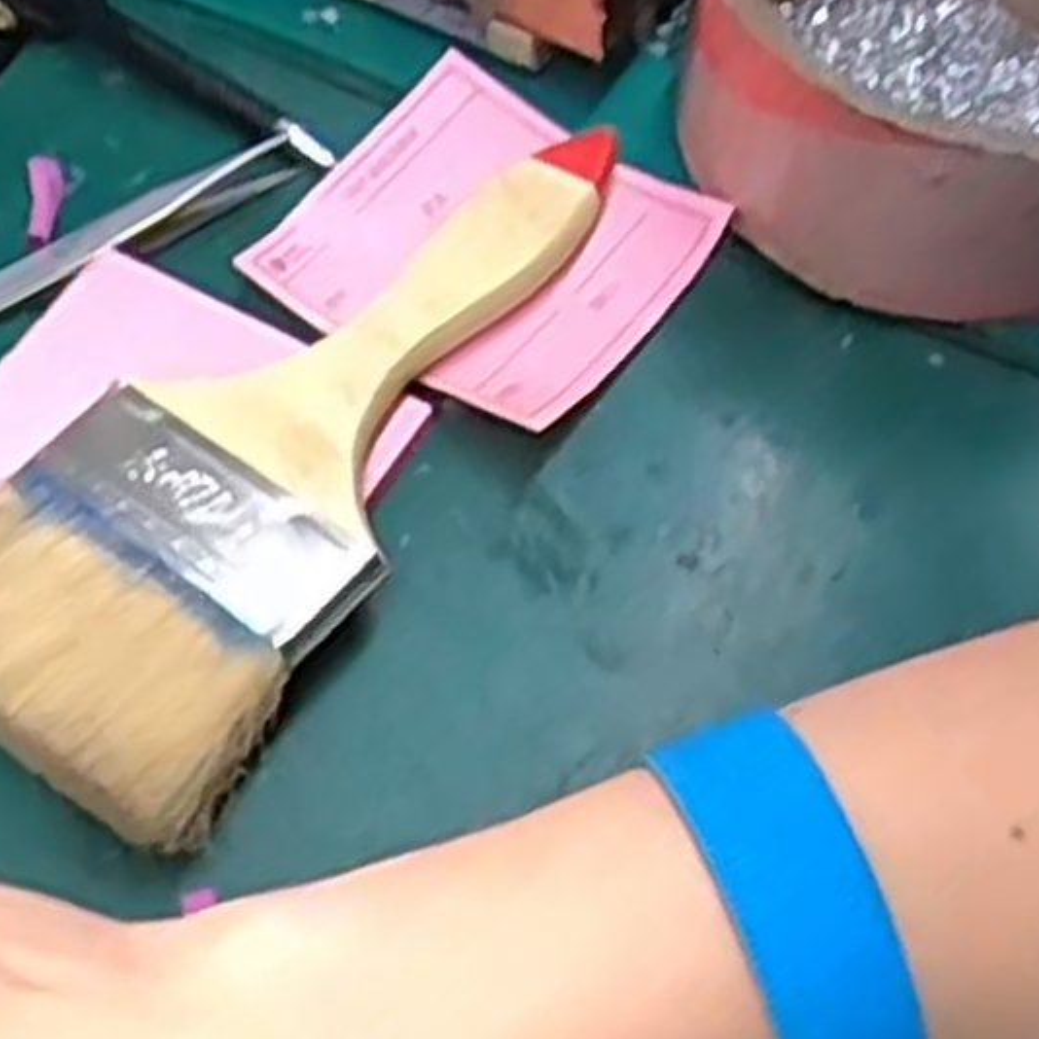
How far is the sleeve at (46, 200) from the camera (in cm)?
36.2
